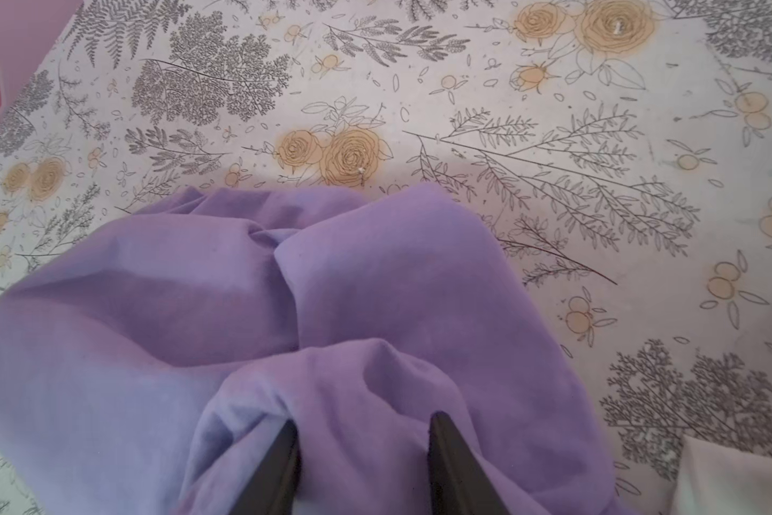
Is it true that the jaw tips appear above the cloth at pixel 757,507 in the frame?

Yes.

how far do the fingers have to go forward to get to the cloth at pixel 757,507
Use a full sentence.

For the fingertips to be even with the cloth at pixel 757,507, the arm must advance 1.5 cm.

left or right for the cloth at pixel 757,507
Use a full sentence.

Aligning the TCP with the cloth at pixel 757,507 requires a shift to the right.

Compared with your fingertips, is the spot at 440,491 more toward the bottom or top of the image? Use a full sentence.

The spot at 440,491 is nearer the bottom of the image than the fingertips.

